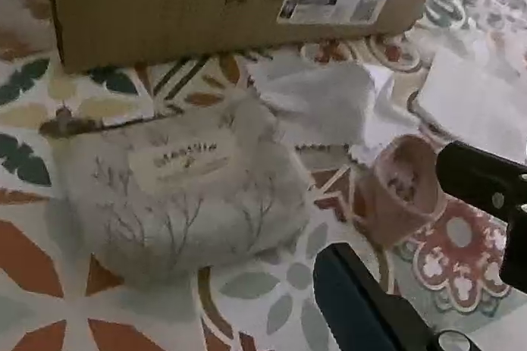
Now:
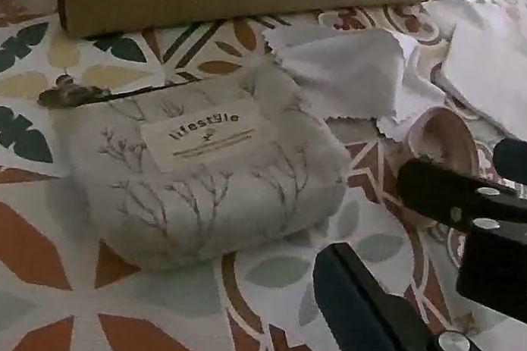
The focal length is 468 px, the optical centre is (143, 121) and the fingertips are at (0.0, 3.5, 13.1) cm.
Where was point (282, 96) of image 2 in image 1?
[257, 127]
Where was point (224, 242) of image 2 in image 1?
[196, 258]
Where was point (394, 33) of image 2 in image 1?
[369, 66]
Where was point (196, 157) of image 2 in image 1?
[176, 182]
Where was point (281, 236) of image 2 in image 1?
[251, 253]
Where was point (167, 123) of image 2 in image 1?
[153, 152]
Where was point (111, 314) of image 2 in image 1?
[99, 320]
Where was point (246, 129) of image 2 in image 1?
[222, 157]
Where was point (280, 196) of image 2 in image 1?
[247, 219]
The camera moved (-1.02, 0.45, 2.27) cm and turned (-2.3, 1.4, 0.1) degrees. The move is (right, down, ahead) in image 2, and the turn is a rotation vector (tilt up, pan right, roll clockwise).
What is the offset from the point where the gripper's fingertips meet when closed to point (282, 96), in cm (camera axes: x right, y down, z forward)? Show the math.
In image 1: (257, 127)
Lens distortion: small
Corrected for the turn = (257, 127) rotated by (2.3, -1.4, -0.1) degrees = (245, 108)
Parallax in x = 245 - 282 = -37 px
Pixels from centre = 245 - 143 = 102 px
Depth = (focal length * move right - pixels from centre * move ahead) / parallax = (468 * (-1.02) - 102 * 2.27) / (-37) = (-477.36 - 231.54) / (-37) = -708.9 / (-37) = 19.2 cm
Right of the camera ~ 5.9 cm
Down from the camera ~ -1.0 cm
Offset = (right, down, depth) - fingertips = (5.9, -1.0, 19.2) - (0.0, 3.5, 13.1) = (5.9, -4.5, 6.1) cm
If I closed now, would that point be between the fingertips? no
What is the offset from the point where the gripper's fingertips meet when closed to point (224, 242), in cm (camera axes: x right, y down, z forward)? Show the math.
In image 1: (196, 258)
Lens distortion: small
Corrected for the turn = (196, 258) rotated by (2.3, -1.4, -0.1) degrees = (184, 237)
Parallax in x = 184 - 224 = -40 px
Pixels from centre = 184 - 143 = 41 px
Depth = (focal length * move right - pixels from centre * move ahead) / parallax = (468 * (-1.02) - 41 * 2.27) / (-40) = (-477.36 - 93.07) / (-40) = -570.43 / (-40) = 14.3 cm
Right of the camera = (x - centre x) * depth / focal length = (224 - 143) * 14.3 / 468 = 2.5 cm
Down from the camera = (y - centre y) * depth / focal length = (242 - 121) * 14.3 / 468 = 3.7 cm
Offset = (right, down, depth) - fingertips = (2.5, 3.7, 14.3) - (0.0, 3.5, 13.1) = (2.5, 0.2, 1.2) cm
If I closed now, would that point be between the fingertips? maybe
